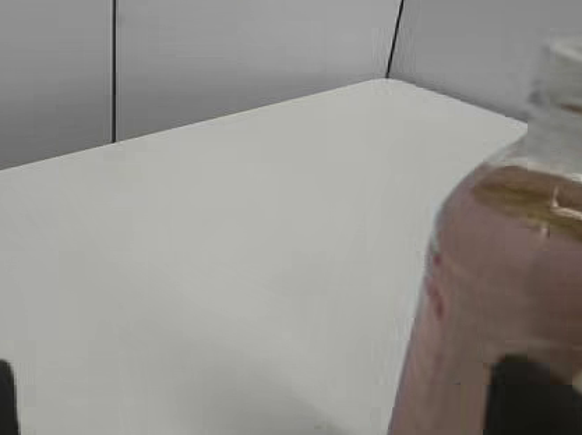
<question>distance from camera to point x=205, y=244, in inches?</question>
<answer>13.8 inches</answer>
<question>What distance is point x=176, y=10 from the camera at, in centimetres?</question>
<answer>57.8 centimetres</answer>
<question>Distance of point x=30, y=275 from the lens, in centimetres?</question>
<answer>29.2 centimetres</answer>
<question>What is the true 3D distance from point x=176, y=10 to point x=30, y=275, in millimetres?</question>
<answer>351 millimetres</answer>
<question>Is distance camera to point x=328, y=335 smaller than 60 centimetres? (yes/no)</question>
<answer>Yes</answer>
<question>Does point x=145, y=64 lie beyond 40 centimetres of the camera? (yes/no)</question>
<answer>Yes</answer>
